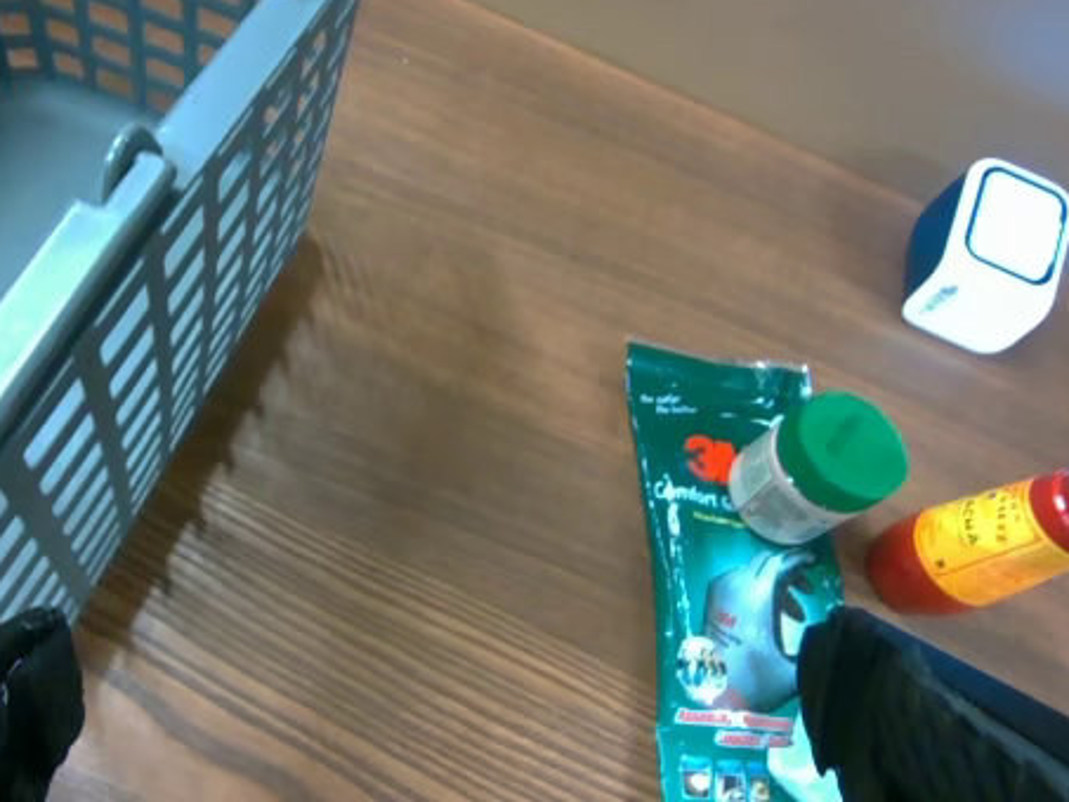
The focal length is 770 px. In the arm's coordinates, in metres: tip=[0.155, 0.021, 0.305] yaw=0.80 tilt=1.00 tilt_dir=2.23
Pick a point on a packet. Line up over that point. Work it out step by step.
Packet: pixel (744, 590)
Spot straight below the gripper: (303, 775)
Offset right in the image ≈ 0.245 m
Offset up in the image ≈ 0.101 m
Image right, in the arm's axes = (cos(yaw), sin(yaw)) = (cos(0.80), sin(0.80)) = (0.697, 0.717)
Image up, in the arm's axes = (-sin(yaw), cos(yaw)) = (-0.717, 0.697)
Move = offset right · image right + offset up · image up = 0.245 · (0.697, 0.717) + 0.101 · (-0.717, 0.697) = (0.098, 0.246) m
Goal = tip + move = (0.155, 0.021) + (0.098, 0.246) = (0.253, 0.267) m
Distance to move = √(0.098² + 0.246²) = 0.265 m
Lined up already (within 0.02 m)? 0.265 ≥ 0.02, so no
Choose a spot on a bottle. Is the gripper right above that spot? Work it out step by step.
Bottle: pixel (980, 546)
Spot straight below the gripper: (303, 775)
Offset right in the image ≈ 0.347 m
Offset up in the image ≈ 0.114 m
Image right, in the arm's axes = (cos(yaw), sin(yaw)) = (cos(0.80), sin(0.80)) = (0.697, 0.717)
Image up, in the arm's axes = (-sin(yaw), cos(yaw)) = (-0.717, 0.697)
Move = offset right · image right + offset up · image up = 0.347 · (0.697, 0.717) + 0.114 · (-0.717, 0.697) = (0.160, 0.328) m
Goal = tip + move = (0.155, 0.021) + (0.160, 0.328) = (0.315, 0.349) m
Distance to move = √(0.160² + 0.328²) = 0.365 m
Lined up (within 0.02 m)? 0.365 ≥ 0.02, so no
